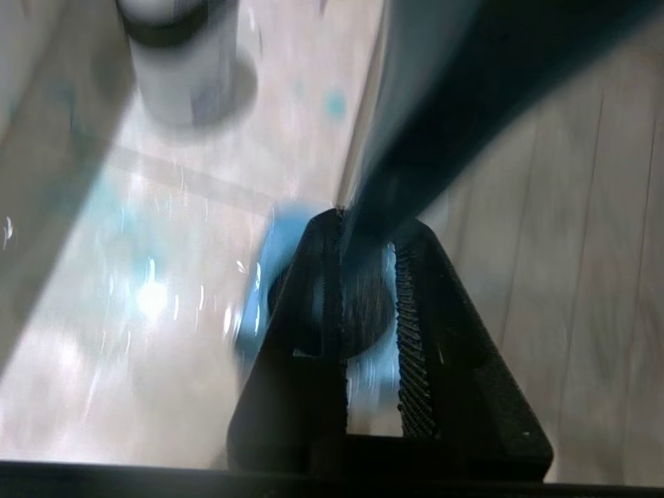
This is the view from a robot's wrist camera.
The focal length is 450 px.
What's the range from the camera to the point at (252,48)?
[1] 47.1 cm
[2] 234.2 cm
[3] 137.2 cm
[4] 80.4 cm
1
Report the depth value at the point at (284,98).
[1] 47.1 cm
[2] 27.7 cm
1
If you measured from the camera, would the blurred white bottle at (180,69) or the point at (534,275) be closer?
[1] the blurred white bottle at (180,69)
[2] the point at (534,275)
1
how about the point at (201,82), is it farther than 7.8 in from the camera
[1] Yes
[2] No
1
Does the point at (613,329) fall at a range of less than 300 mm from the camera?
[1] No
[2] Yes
1
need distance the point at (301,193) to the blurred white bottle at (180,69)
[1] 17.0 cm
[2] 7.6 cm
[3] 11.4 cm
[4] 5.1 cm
1
